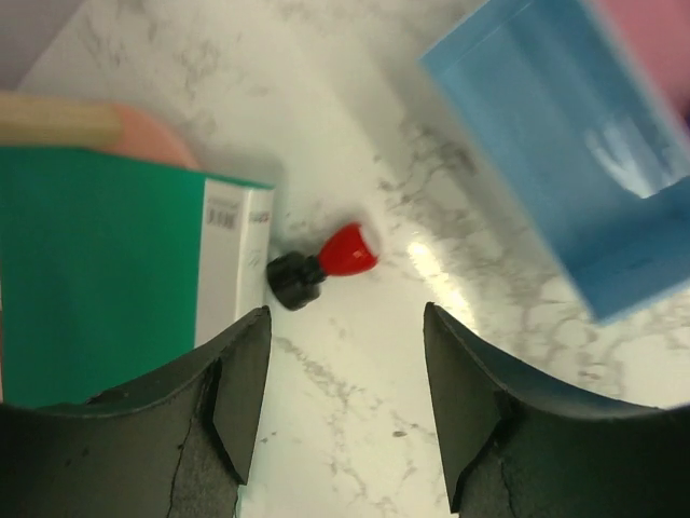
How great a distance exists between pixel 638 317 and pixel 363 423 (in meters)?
0.219

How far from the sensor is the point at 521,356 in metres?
0.305

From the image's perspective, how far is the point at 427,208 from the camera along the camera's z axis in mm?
296

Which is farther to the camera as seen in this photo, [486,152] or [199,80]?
[199,80]

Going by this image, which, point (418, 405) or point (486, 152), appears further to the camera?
point (418, 405)

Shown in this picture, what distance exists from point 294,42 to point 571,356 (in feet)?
0.960

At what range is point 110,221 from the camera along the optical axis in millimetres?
323

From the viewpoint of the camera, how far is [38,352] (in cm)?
37.3

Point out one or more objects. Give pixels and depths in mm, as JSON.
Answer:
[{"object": "red cap", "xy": [323, 262], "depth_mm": 294}, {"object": "flat green board", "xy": [98, 271], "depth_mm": 336}]

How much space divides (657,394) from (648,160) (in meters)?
0.160

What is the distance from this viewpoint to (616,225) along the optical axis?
0.266 m

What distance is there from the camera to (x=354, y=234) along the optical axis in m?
0.285

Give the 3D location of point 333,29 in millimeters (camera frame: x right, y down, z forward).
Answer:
(-12, -155, 282)

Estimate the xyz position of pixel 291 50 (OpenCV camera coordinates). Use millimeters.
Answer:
(-41, -146, 292)

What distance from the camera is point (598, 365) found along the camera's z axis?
29.3 centimetres

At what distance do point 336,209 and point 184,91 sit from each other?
14.8 centimetres

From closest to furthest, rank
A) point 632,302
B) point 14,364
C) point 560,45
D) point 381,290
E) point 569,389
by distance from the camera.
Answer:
1. point 569,389
2. point 632,302
3. point 560,45
4. point 381,290
5. point 14,364

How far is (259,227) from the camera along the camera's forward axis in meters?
0.290
